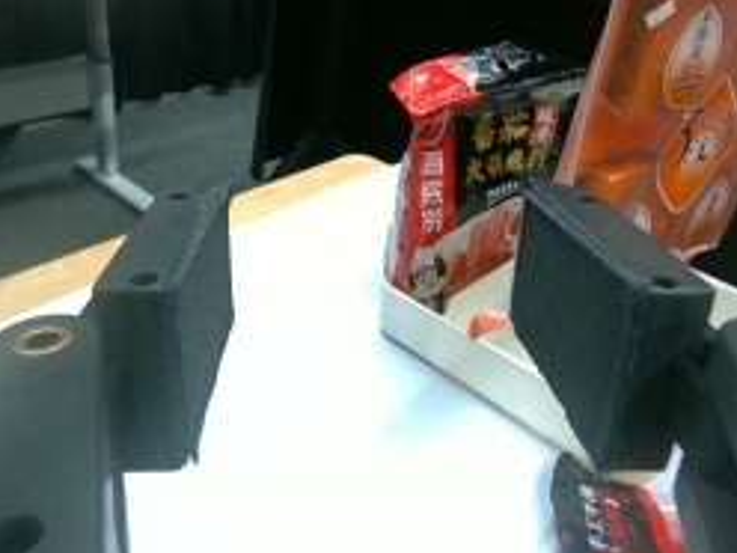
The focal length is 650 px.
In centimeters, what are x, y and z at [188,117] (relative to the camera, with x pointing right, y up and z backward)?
(-69.6, 61.5, -244.5)

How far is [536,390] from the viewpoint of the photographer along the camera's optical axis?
0.409 meters

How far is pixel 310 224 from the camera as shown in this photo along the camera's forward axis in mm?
622

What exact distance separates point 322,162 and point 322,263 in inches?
46.46

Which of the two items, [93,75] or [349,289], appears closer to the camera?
[349,289]

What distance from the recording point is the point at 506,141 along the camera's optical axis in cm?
46.0

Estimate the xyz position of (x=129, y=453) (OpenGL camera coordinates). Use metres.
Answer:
(-0.032, -0.023, -0.084)

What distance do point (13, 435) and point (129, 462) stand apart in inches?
1.09

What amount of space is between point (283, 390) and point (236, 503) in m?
0.092

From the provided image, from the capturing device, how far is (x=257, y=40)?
2725mm

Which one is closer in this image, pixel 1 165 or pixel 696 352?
pixel 696 352

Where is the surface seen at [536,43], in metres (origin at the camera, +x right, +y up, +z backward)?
(0.330, 0.461, -1.278)

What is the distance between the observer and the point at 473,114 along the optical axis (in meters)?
0.431

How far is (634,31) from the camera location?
0.735ft

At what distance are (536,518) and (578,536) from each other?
0.027 meters

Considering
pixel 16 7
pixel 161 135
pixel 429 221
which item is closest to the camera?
pixel 429 221

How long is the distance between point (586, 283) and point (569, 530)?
12.35 inches

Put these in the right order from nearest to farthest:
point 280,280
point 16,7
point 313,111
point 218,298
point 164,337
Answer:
point 164,337 → point 218,298 → point 280,280 → point 313,111 → point 16,7

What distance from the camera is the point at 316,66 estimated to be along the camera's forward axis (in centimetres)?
160.0

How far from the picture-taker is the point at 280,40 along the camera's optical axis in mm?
1544

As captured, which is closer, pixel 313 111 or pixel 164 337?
pixel 164 337

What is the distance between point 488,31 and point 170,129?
1394mm

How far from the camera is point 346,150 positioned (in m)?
1.712
